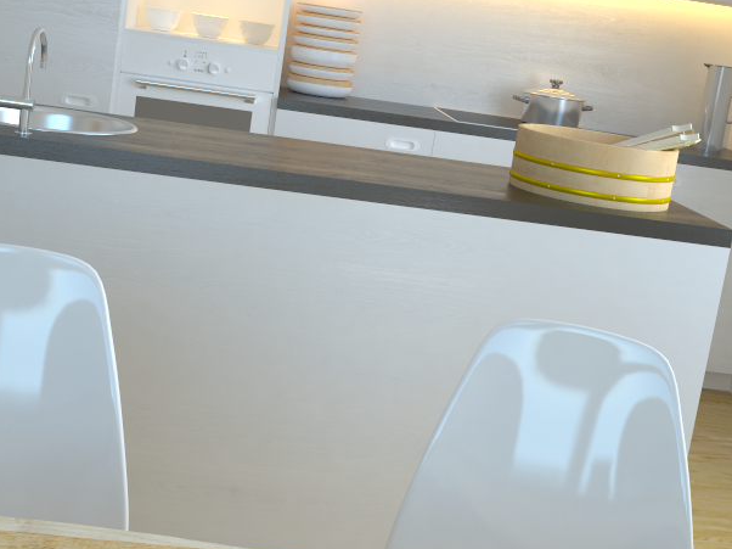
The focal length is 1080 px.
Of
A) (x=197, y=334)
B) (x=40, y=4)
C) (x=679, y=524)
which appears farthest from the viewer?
(x=40, y=4)

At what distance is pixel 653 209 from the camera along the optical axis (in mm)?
2413

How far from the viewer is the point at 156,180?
2180 mm

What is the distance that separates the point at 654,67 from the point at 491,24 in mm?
744

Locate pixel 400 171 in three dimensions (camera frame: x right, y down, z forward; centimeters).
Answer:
(8, -24, 247)

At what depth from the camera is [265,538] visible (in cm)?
239

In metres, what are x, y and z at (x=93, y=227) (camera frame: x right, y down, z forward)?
(-0.56, -0.10, 2.19)

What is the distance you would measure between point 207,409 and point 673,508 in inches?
44.3

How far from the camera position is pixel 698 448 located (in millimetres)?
3763

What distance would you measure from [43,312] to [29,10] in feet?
8.50

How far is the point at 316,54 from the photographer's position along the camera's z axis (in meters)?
4.21

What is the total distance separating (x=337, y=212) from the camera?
2.23 m

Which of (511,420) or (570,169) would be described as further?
(570,169)

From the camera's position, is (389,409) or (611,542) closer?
(611,542)

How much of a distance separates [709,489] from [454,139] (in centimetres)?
152

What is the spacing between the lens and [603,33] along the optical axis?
15.0 feet

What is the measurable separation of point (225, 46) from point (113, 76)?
0.42 metres

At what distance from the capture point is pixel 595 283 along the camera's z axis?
2.32m

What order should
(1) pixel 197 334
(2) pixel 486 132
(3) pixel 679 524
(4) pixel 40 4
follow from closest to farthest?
(3) pixel 679 524 < (1) pixel 197 334 < (4) pixel 40 4 < (2) pixel 486 132

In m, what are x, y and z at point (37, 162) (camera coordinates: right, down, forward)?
(-0.66, -0.22, 2.15)

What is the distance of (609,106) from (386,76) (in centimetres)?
99

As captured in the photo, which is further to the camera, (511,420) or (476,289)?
(476,289)

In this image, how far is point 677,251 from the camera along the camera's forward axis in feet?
7.59
